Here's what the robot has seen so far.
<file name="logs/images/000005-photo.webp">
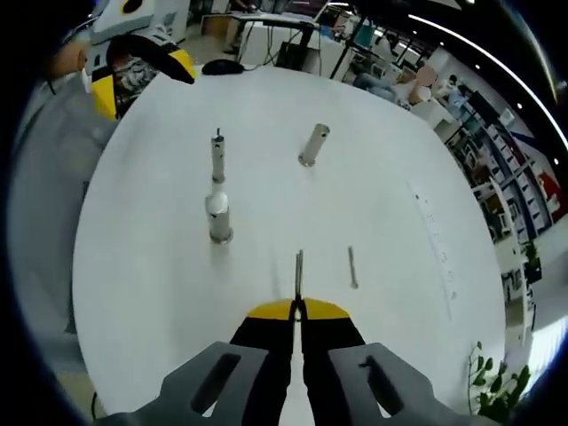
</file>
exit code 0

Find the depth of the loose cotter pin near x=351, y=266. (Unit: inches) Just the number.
8.4

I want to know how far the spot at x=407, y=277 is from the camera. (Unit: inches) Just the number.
9.2

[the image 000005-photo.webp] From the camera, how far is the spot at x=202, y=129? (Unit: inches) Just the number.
9.7

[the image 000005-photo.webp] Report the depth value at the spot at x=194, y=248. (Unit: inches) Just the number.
6.8

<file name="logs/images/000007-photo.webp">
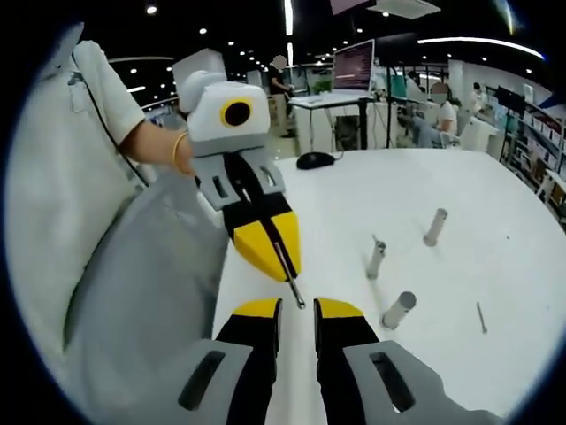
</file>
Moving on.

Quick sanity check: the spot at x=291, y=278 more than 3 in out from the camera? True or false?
true

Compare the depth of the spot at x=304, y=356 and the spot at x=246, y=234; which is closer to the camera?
spot at x=246, y=234

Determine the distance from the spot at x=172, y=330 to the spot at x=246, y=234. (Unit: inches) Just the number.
7.7

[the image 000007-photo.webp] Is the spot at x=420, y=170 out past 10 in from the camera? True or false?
true

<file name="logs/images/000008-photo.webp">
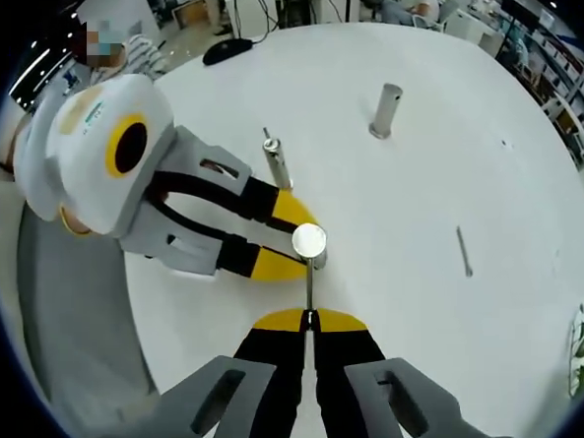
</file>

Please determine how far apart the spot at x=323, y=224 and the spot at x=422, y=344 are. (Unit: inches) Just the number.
5.7

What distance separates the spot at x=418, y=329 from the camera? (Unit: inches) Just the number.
5.5

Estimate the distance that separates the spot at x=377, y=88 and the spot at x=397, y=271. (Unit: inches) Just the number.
9.9

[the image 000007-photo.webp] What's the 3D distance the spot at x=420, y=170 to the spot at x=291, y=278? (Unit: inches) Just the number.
20.2

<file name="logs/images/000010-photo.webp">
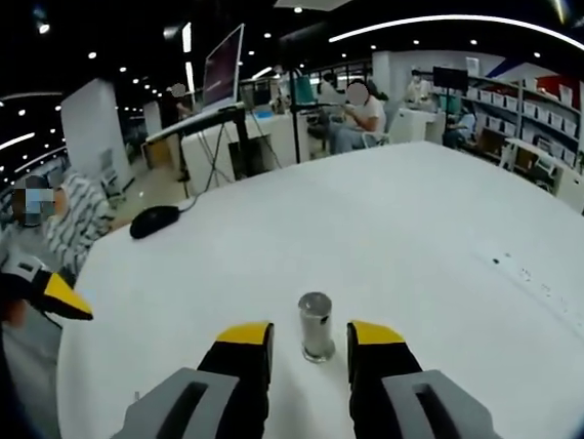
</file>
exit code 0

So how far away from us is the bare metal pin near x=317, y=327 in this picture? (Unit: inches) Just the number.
4.5

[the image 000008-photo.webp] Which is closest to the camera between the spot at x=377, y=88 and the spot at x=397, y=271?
spot at x=397, y=271

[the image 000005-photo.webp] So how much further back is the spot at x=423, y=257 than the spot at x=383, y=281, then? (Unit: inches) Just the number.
1.7

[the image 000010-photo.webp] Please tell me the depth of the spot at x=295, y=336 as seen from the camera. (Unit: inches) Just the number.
6.3

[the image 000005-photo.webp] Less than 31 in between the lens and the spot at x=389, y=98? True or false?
false

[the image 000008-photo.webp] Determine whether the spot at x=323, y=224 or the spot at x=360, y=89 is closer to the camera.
spot at x=323, y=224

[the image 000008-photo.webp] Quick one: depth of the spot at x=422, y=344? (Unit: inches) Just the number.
5.3

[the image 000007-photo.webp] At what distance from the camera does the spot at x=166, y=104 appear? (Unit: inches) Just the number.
136.3

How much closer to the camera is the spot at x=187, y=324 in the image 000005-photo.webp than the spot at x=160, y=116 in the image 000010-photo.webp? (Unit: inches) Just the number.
152.5

